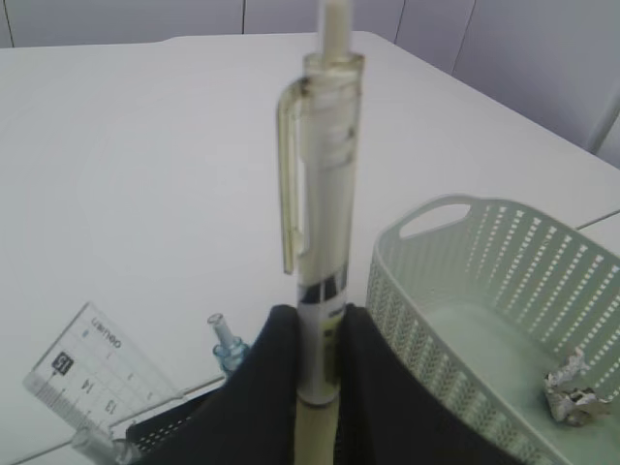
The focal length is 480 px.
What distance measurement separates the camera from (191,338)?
316 mm

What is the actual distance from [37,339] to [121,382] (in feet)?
0.618

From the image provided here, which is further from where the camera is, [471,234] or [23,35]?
[23,35]

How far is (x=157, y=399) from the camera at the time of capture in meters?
0.159

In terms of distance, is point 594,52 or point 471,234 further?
point 594,52

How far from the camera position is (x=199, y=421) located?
0.072 meters

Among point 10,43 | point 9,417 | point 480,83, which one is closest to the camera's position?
point 9,417

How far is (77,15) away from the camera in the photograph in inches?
31.63

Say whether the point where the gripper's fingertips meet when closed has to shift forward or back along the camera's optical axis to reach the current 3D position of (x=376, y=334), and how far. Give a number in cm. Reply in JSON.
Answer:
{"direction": "back", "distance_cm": 1.9}

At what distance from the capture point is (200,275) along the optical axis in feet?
1.196

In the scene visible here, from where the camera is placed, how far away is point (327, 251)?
0.102 m

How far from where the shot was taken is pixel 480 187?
54.0 centimetres

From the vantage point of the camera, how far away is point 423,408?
0.076 metres

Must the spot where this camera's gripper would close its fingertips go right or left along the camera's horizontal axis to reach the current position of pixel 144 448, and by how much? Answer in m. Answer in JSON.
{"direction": "left", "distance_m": 0.054}

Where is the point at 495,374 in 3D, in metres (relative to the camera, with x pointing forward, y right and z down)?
(0.329, 0.127, 0.108)

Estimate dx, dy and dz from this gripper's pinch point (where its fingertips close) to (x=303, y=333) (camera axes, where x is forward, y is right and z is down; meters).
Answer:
(-0.010, -0.004, -0.005)

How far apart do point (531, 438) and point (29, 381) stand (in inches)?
7.28

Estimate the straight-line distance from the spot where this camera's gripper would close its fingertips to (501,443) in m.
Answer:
0.142

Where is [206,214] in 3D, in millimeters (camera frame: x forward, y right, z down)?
(425, -93, -2)

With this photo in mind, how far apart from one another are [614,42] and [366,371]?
0.782 meters

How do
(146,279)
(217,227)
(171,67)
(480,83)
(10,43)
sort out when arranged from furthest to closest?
(480,83)
(10,43)
(171,67)
(217,227)
(146,279)

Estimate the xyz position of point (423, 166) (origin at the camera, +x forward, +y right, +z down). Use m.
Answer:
(0.561, 0.133, -0.059)

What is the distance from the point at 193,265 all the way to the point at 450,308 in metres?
0.204

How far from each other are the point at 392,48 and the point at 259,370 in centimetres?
91.7

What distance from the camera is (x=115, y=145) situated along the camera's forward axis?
1.625 ft

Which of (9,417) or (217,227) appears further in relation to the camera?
(217,227)

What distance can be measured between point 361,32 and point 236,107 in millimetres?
481
